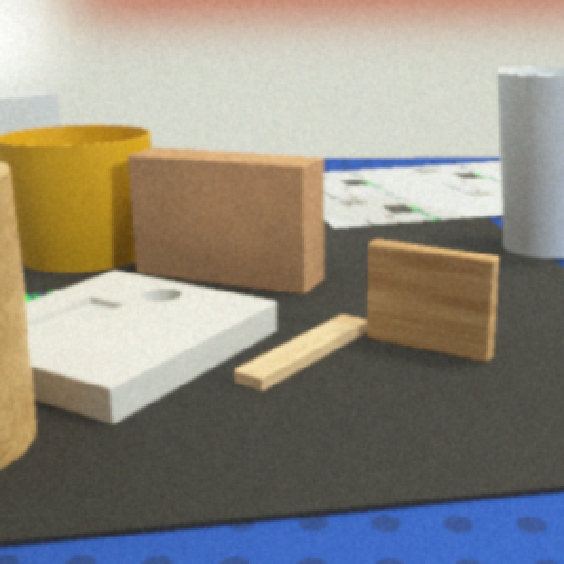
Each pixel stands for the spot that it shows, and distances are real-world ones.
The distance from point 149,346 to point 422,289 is 12 cm.
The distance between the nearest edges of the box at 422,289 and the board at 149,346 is 5 cm.
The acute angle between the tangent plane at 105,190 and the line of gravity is 5 degrees.
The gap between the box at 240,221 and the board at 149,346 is 4 cm.
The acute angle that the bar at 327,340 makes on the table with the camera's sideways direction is 53 degrees.
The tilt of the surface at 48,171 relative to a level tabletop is 87 degrees.
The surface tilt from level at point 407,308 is 90 degrees.
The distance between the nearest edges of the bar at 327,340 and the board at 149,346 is 2 cm.
